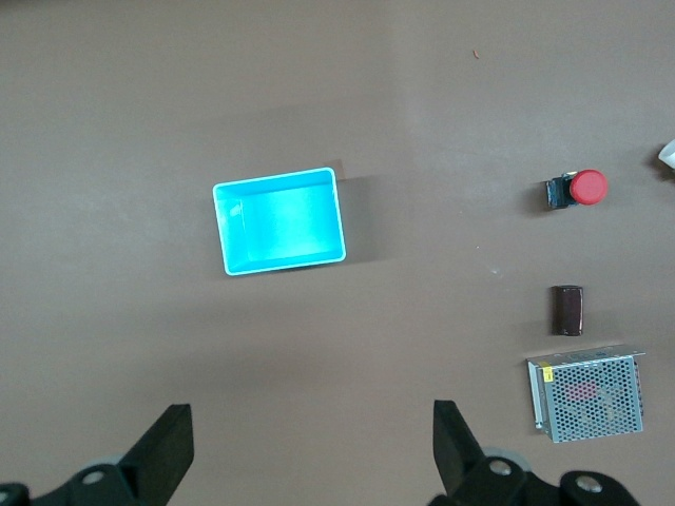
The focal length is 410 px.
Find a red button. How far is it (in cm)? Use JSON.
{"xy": [589, 185], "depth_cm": 44.5}
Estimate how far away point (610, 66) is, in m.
0.504
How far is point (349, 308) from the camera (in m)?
0.548
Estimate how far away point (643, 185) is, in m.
0.513
